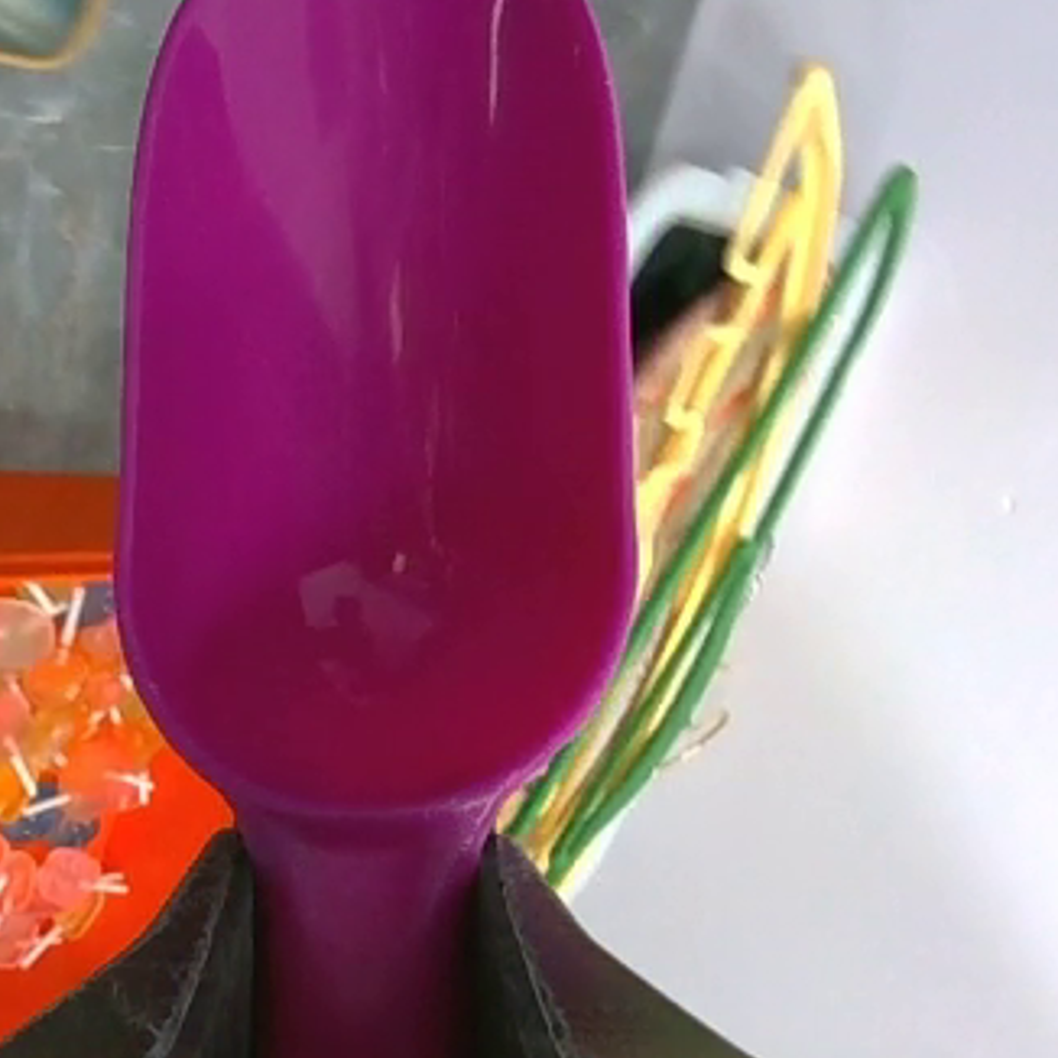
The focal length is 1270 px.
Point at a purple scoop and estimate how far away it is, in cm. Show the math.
Pixel: (374, 524)
Edge pixels: (137, 678), (605, 678)
Span in pixels = 605 − 137 = 468 px
Actual span ≈ 4.1 cm
Depth = focal length × actual span / span in pixels = 1270 × 4.1 / 468 = 11.1 cm
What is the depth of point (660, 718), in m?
0.546
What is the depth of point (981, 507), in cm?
53.6
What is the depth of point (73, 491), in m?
0.352
